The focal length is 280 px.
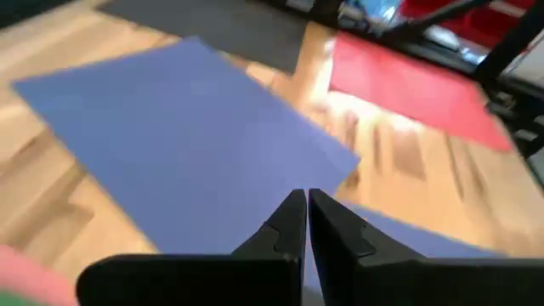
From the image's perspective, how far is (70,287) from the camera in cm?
16.9

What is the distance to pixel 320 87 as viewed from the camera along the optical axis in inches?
15.63

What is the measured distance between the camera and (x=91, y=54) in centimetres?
31.2

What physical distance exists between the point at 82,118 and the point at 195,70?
141 millimetres

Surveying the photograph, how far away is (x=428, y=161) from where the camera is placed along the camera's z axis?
350 millimetres

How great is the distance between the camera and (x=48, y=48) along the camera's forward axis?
0.300 m

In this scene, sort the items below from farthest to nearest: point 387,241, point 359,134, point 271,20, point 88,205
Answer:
point 271,20 → point 359,134 → point 88,205 → point 387,241

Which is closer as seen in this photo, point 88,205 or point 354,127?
point 88,205

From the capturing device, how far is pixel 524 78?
0.523 meters

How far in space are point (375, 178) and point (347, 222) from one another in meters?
0.248

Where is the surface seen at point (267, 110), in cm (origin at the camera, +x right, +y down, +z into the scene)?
(-0.8, -5.5, 33.1)

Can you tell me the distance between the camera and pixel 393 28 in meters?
0.537

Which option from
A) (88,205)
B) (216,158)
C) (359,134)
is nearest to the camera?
(88,205)

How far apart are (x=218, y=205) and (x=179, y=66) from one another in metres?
0.200

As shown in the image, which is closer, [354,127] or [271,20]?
[354,127]

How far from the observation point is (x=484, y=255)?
0.899 ft

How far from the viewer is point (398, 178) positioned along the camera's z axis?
1.027ft

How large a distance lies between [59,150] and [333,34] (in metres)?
0.484

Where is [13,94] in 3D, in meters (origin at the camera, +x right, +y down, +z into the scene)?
(-0.238, -0.056, 0.248)

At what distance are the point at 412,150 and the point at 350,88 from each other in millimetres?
130

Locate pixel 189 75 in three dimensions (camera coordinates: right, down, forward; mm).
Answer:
(-104, -99, 336)

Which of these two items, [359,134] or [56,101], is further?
[359,134]

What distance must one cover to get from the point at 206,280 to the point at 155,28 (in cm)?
42.8
